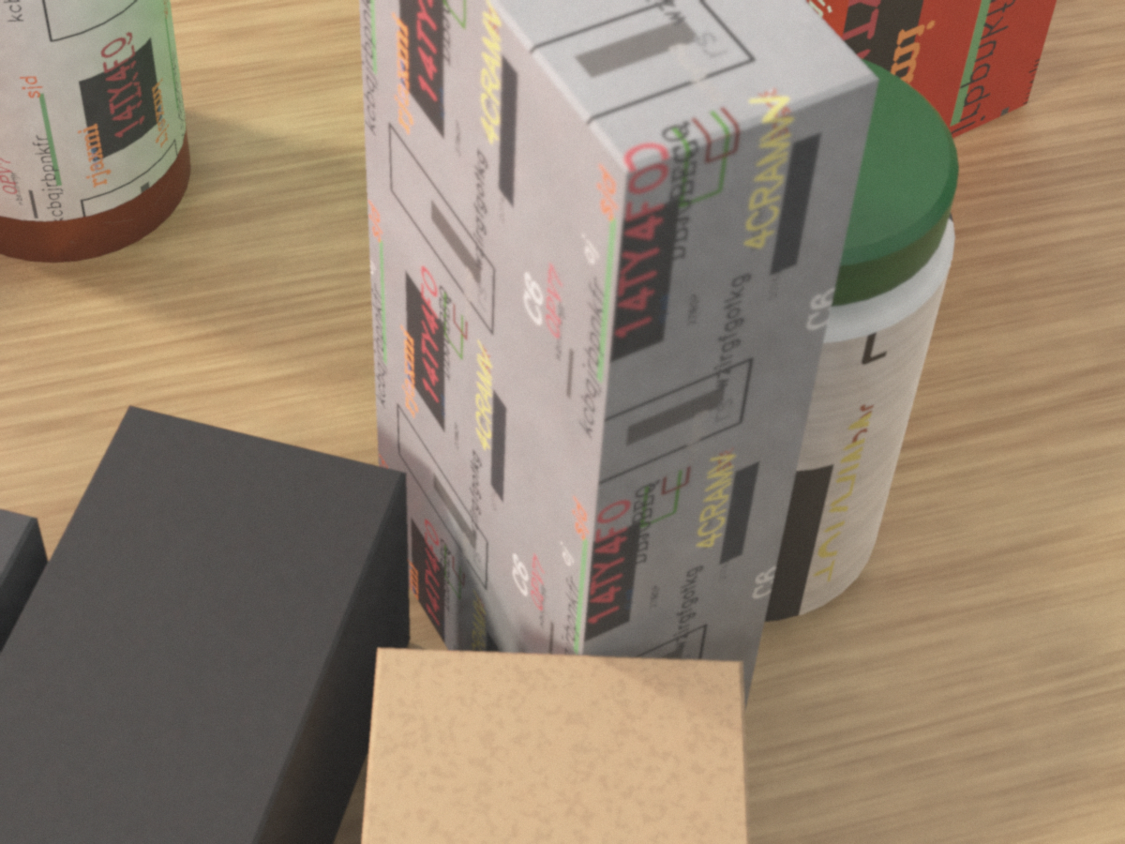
1. I'm trying to tell which is farther from the camera, the spot at (867, 476) or the box near (603, 306).
the spot at (867, 476)
2. I'm trying to tell which is farther from the camera, the spot at (225, 424) or the spot at (631, 448).
the spot at (225, 424)
3. I'm trying to tell which is farther from the camera, the spot at (359, 121) or the spot at (41, 714).
the spot at (359, 121)
4. depth of the spot at (128, 471)
41.3 cm
5. The box near (603, 306) is how far from the spot at (631, 448)?
3.5 cm
6. What is the depth value of the spot at (842, 293)?
38.5 cm
7. how far apart the spot at (41, 714) and the spot at (867, 476)
17.0 cm
